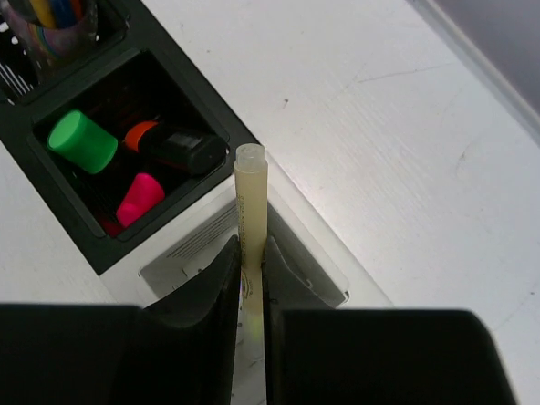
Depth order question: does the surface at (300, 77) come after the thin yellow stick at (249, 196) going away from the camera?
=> Yes.
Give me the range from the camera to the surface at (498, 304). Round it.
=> About 31 centimetres.
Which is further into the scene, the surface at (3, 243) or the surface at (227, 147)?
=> The surface at (3, 243).
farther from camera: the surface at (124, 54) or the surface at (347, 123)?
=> The surface at (347, 123).
